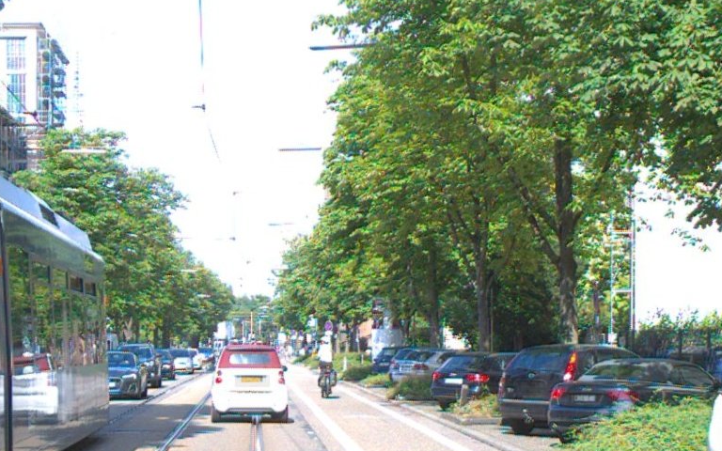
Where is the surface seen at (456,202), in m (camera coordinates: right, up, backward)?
(3.03, 0.67, -49.14)

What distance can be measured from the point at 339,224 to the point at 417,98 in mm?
21493

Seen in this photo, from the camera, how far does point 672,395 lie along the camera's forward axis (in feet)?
69.5

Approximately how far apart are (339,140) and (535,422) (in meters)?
34.5

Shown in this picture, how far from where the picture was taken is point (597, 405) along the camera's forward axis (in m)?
23.6

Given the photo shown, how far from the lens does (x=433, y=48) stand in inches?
1297

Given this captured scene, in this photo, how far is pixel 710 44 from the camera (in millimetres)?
18785

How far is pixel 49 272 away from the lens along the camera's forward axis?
59.2 ft

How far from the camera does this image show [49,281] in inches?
728

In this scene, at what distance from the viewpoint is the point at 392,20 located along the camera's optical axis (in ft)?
114

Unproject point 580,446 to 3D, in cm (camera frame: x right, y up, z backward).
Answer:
(287, -277, -1993)

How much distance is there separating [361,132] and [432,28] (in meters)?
15.4

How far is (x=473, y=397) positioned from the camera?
3596 cm

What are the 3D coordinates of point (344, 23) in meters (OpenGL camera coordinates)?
(-0.38, 4.19, -33.68)

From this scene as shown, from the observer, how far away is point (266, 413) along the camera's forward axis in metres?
30.3
